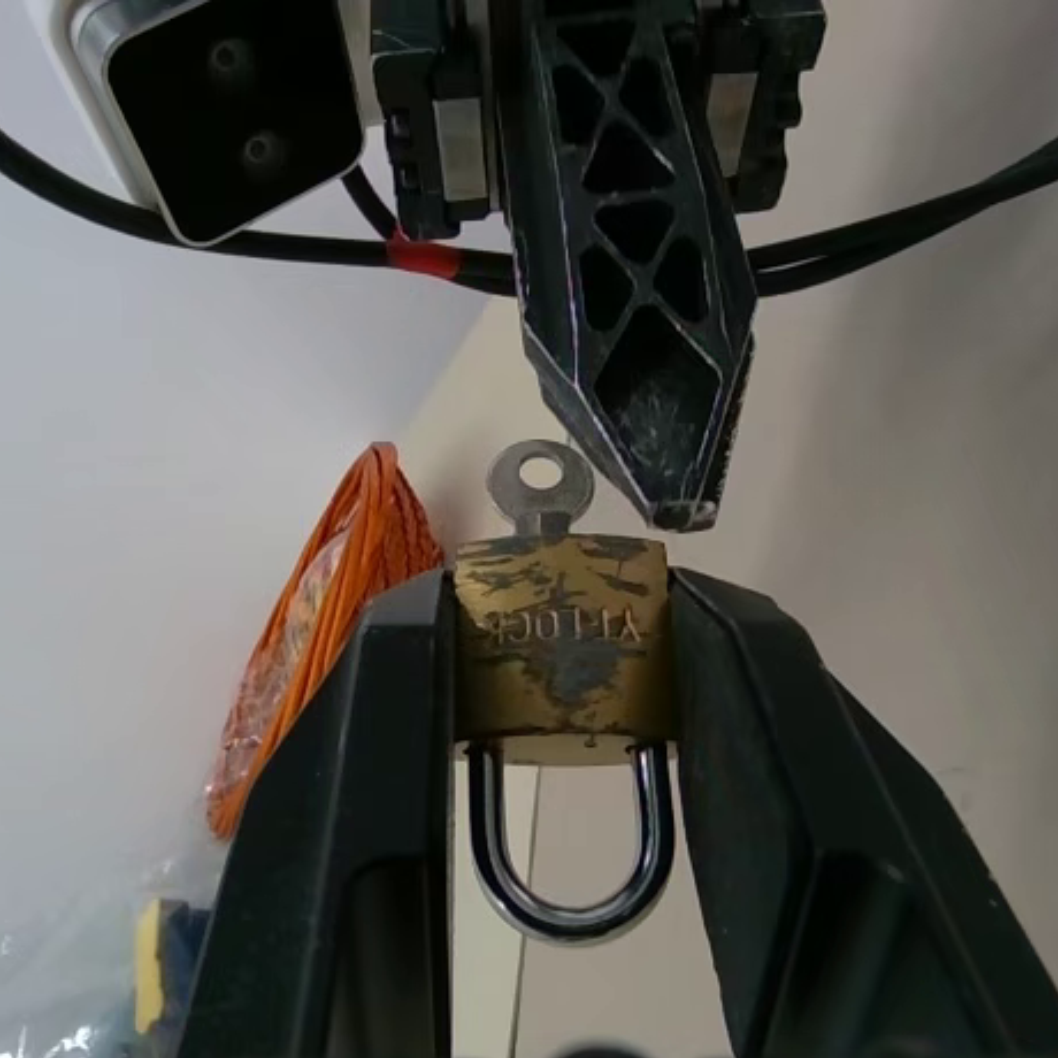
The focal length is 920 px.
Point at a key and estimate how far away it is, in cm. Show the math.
Location: (539, 486)
Edges: (504, 450), (575, 521)
Apparent span = √((575 - 504)² + (521 - 450)²) = 100 px
Real span ≈ 1.2 cm
Depth = focal length × real span / apparent span = 920 × 1.2 / 100 = 11.0 cm
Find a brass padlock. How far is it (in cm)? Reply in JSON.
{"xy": [562, 649], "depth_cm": 9.1}
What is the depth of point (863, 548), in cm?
23.2
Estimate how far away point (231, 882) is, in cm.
6.0
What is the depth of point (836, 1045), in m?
0.065
